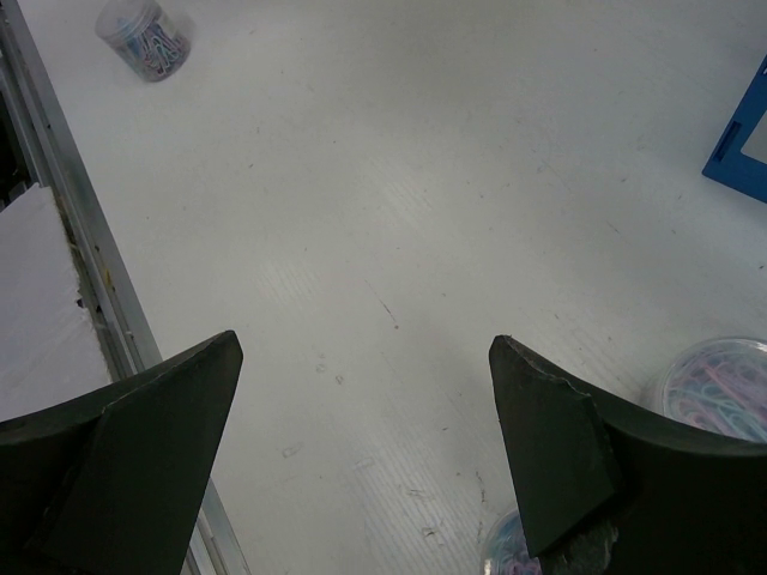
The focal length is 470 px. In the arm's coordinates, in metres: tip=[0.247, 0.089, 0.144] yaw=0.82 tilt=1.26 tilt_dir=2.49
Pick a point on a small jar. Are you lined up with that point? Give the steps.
Small jar: at (134, 26)
Going straight down, the gripper lands at: (442, 400)
Gap right in the picture: about -0.251 m
Gap up in the picture: about 0.323 m
Picture right, in the arm's axes = (cos(yaw), sin(yaw)) = (cos(0.82), sin(0.82)) = (0.682, 0.731)
Picture up, in the arm's axes = (-sin(yaw), cos(yaw)) = (-0.731, 0.682)
Move = gap right * picture right + gap up * picture up = -0.251 * (0.682, 0.731) + 0.323 * (-0.731, 0.682) = (-0.407, 0.037) m
New position = tip + move = (0.247, 0.089) + (-0.407, 0.037) = (-0.160, 0.126) m
Distance to move = sqrt((-0.407)^2 + 0.037^2) = 0.409 m
Lined up (within 0.02 m)? 0.409 >= 0.02, so no
